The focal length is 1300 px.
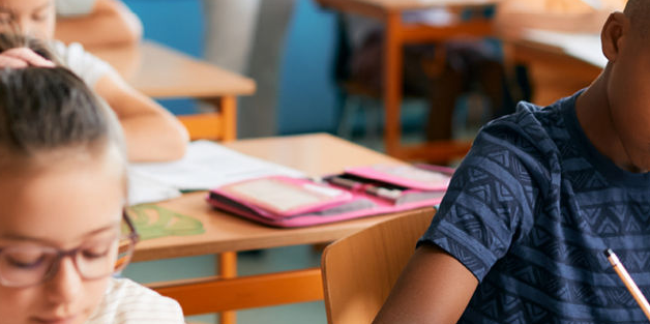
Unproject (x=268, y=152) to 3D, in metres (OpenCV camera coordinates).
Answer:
(-0.10, -0.02, 2.34)

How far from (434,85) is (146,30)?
1.41 metres

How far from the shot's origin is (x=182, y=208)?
1956 millimetres

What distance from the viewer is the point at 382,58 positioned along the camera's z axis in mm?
4309

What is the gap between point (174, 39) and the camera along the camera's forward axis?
5.27m

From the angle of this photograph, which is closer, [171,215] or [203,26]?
[171,215]

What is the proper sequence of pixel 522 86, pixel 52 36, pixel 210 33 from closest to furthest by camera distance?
pixel 52 36 < pixel 522 86 < pixel 210 33

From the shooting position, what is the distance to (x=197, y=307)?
6.42ft

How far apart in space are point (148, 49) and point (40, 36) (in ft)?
4.07

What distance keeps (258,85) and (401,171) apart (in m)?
2.49

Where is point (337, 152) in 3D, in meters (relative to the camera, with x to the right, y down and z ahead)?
(0.02, -0.02, 2.35)

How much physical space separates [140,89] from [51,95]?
5.35ft

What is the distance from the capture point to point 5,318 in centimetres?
109

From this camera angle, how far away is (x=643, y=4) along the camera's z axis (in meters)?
1.36

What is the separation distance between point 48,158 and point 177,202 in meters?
0.92

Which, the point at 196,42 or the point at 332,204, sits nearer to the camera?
the point at 332,204

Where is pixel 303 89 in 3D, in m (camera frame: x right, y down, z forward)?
(-0.09, -0.31, 5.56)

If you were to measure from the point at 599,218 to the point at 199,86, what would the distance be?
4.90ft

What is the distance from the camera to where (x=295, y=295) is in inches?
79.0

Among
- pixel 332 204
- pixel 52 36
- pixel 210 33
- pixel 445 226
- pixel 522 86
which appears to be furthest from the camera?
pixel 210 33

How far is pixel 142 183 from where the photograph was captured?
6.75 feet

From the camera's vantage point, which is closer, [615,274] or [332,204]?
[615,274]

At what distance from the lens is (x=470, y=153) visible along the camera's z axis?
138 centimetres
